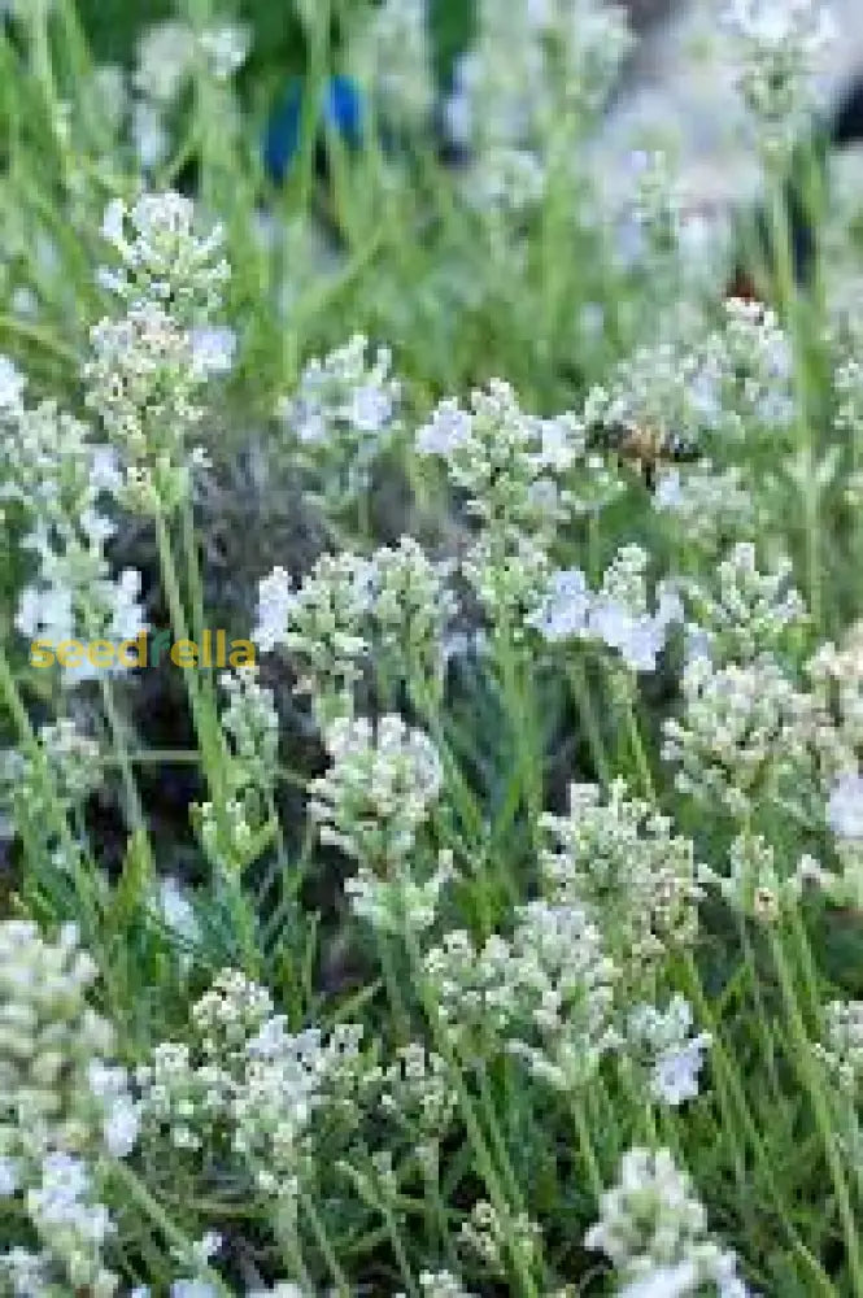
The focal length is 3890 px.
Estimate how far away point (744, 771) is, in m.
0.42
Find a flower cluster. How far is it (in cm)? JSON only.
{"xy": [157, 343], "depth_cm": 44.6}
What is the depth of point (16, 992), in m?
0.39
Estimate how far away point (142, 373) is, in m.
0.44
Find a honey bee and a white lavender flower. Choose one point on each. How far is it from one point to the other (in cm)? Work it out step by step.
Honey bee: pixel (645, 447), depth: about 53.0 cm
White lavender flower: pixel (623, 871), depth: about 43.5 cm
Difference across the image: about 5.3 cm
Depth difference = 53.0 - 43.5 = 9.5 cm
Distance = sqrt(difference across the image^2 + depth difference^2) = sqrt(5.3^2 + 9.5^2) = 10.9 cm
